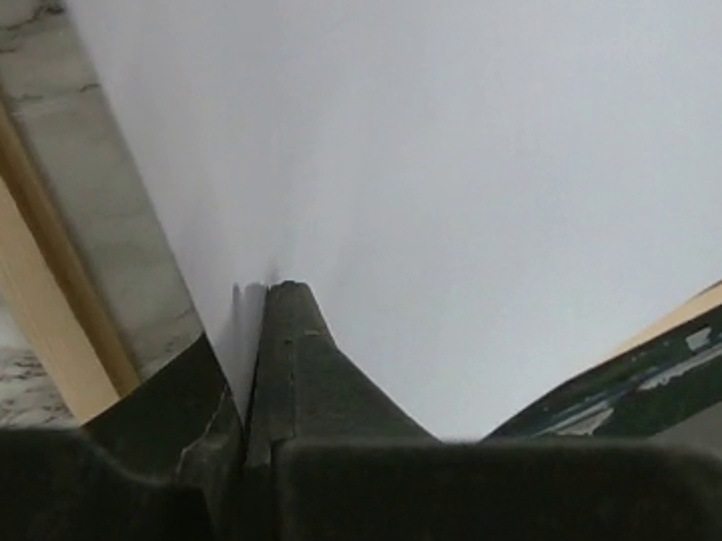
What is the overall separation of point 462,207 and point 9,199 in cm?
14.5

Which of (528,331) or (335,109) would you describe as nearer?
(335,109)

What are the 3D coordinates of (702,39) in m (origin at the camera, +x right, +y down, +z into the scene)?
(0.118, -0.080, 0.273)

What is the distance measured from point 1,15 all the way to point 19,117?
0.027 metres

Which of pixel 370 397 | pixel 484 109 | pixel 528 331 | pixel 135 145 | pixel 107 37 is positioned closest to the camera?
pixel 370 397

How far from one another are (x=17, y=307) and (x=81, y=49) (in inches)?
2.82

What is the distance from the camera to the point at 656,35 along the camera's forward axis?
0.262 metres

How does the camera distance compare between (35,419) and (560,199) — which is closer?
(35,419)

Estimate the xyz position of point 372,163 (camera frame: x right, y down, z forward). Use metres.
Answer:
(0.003, -0.033, 0.239)

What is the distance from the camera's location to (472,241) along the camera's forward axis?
0.911ft

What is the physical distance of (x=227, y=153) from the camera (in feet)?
0.710

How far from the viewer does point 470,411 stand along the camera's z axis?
335 mm

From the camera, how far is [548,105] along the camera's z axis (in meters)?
0.258

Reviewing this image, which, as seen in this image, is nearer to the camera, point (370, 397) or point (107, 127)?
point (370, 397)

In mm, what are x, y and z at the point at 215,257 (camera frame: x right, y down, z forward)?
(-44, -4, 235)

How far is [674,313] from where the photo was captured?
36.3cm

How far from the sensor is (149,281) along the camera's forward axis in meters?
0.243

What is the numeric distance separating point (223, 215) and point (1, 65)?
74mm

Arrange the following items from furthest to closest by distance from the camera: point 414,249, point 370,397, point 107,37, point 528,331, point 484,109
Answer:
point 528,331
point 414,249
point 484,109
point 107,37
point 370,397

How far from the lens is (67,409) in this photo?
26.0 centimetres

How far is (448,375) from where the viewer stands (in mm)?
314

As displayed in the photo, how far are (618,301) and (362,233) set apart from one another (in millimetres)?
138

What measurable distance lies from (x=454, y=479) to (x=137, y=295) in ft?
0.732
